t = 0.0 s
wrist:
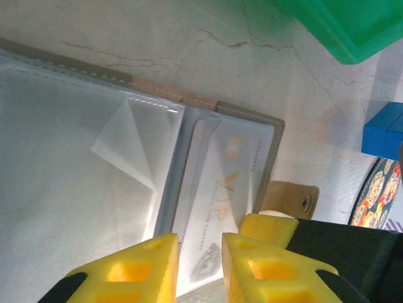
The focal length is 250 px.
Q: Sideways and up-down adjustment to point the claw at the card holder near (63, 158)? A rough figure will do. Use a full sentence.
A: In its own frame, the gripper should go toward the card holder near (63, 158) by 5 centimetres left and 3 centimetres up.
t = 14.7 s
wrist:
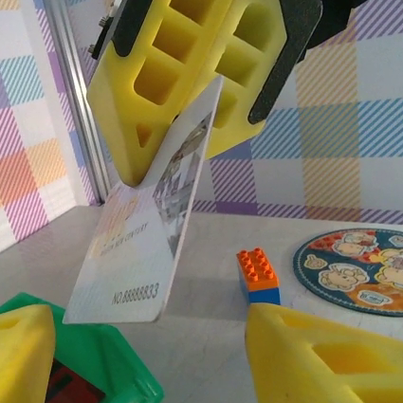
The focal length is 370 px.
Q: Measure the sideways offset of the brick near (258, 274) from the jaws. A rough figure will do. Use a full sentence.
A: The arm's lateral step to align the jaws with the brick near (258, 274) is 12 centimetres right.
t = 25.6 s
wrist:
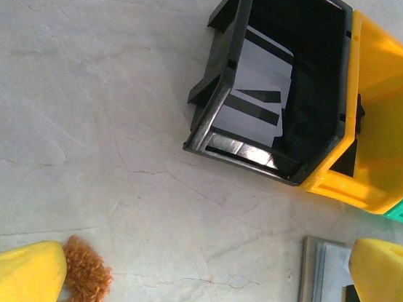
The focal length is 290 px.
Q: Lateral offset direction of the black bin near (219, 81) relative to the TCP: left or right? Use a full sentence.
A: Compared with the jaws, the black bin near (219, 81) is off to the right.
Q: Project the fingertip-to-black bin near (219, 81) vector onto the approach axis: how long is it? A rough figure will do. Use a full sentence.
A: The gripper's remaining advance to be level with the black bin near (219, 81) is 13 centimetres.
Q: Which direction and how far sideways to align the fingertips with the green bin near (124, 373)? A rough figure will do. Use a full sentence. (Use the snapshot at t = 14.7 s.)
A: The horizontal offset in the image from the tool tip to the green bin near (124, 373) is 2 centimetres left.
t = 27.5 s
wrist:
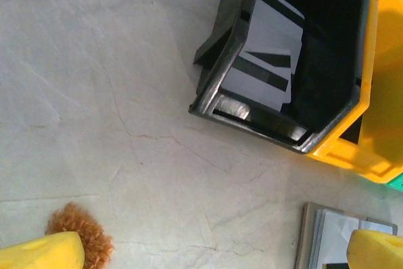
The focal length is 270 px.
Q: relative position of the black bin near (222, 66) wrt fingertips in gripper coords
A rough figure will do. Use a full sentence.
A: Relative to the gripper's fingertips, the black bin near (222, 66) is positioned 1 centimetre right, 4 centimetres up and 12 centimetres forward.
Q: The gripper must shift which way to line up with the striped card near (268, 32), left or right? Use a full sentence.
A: To bring the tool in line with the striped card near (268, 32), nudge it right.
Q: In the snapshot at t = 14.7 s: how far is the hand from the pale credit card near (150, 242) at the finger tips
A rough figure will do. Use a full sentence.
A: From the end effector fingertips to the pale credit card near (150, 242) it is 3 centimetres.
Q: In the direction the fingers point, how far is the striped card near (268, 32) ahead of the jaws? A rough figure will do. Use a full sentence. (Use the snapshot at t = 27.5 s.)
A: The forward offset of the striped card near (268, 32) from the gripper's fingertips along the gripper's pointing direction is 22 centimetres.
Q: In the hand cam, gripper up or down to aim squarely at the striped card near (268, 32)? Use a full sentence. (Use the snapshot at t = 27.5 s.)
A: In the camera picture, the jaws need to travel toward the striped card near (268, 32) by going up.
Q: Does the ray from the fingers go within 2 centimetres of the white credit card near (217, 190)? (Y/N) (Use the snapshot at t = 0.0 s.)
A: Y
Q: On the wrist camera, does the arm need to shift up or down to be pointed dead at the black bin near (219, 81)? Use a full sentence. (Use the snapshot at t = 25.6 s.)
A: In my own camera frame, to point at the black bin near (219, 81) I have to go up.
